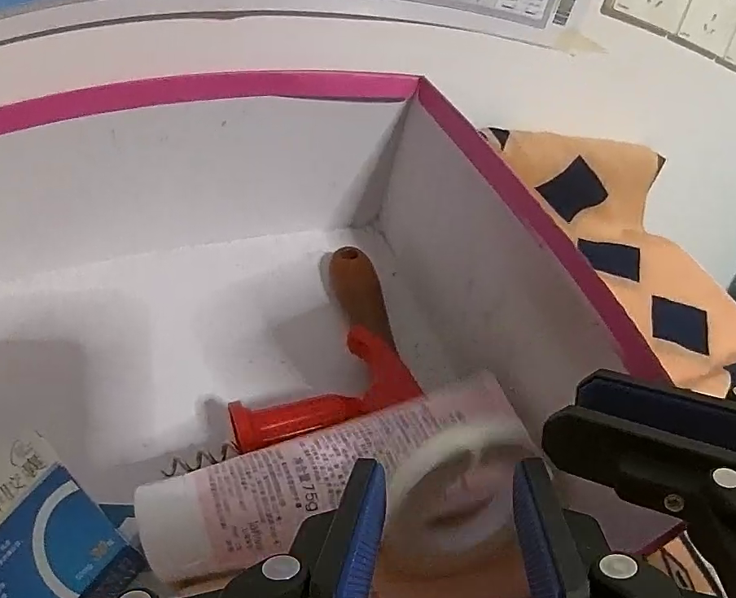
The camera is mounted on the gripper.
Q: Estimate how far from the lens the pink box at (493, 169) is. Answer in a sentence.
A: It's roughly 20.1 cm from the lens.
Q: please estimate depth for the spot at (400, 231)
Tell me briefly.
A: Approximately 28.7 cm.
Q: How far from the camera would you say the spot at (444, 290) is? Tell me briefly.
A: 25.0 cm.
